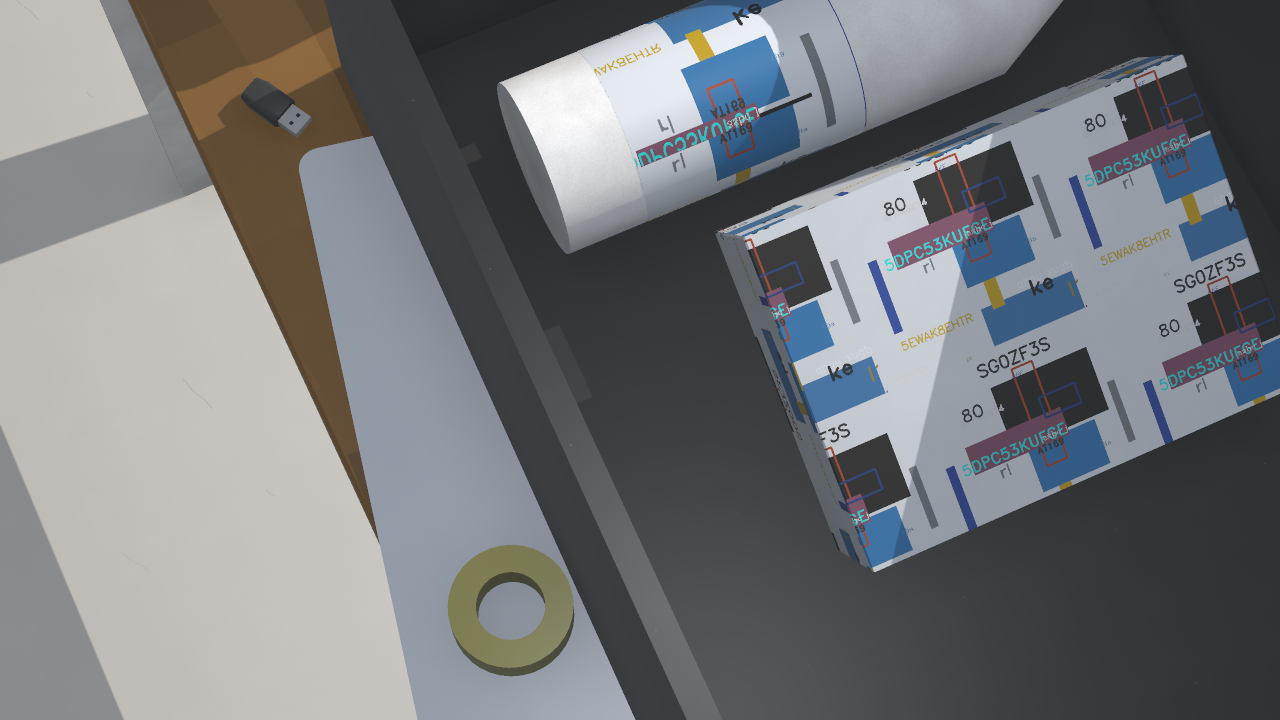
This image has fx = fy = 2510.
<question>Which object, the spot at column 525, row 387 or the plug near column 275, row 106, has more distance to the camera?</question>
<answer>The more distant is the plug near column 275, row 106.</answer>
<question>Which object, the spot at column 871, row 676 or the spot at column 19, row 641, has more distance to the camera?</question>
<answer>The more distant is the spot at column 19, row 641.</answer>
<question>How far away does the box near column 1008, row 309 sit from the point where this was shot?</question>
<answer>Roughly 1.126 m.</answer>
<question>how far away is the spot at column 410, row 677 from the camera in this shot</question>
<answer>1.166 m, roughly.</answer>
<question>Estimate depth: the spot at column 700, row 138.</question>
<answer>The camera is 1.170 m from the spot at column 700, row 138.</answer>
